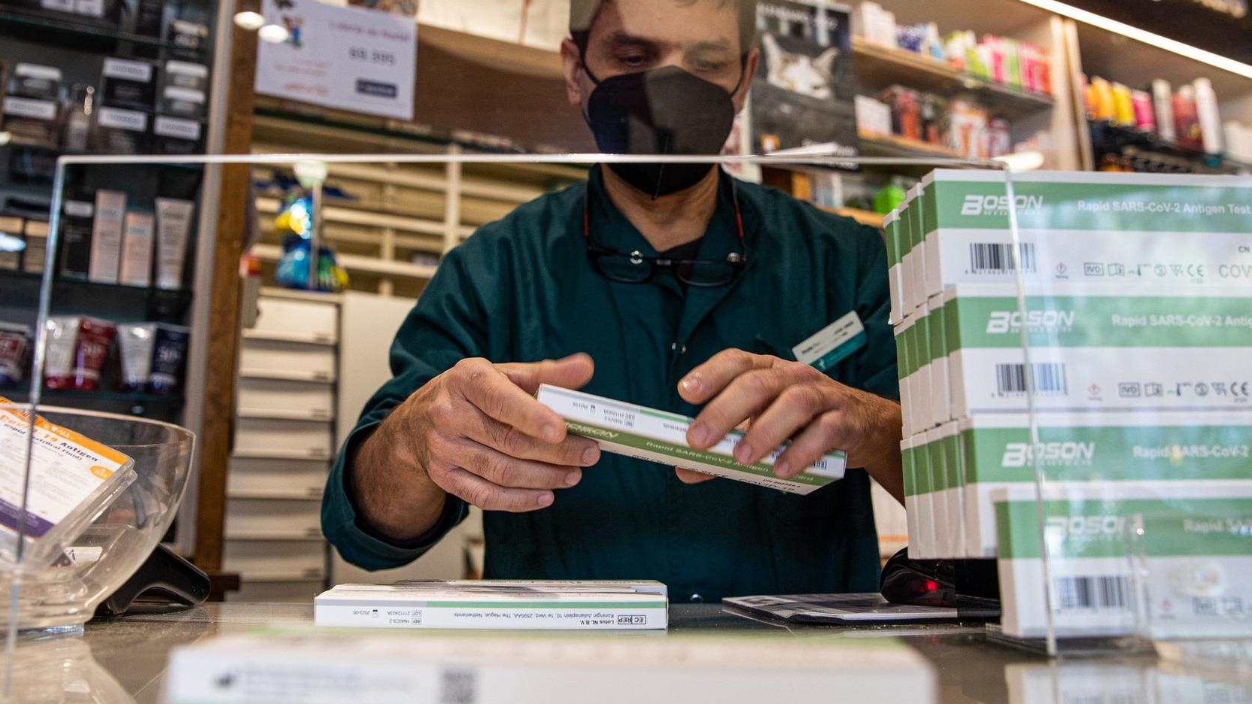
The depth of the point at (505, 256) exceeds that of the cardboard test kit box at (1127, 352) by 59 cm.
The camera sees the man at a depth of 113 cm.
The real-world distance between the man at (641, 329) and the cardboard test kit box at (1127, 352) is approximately 59 cm.
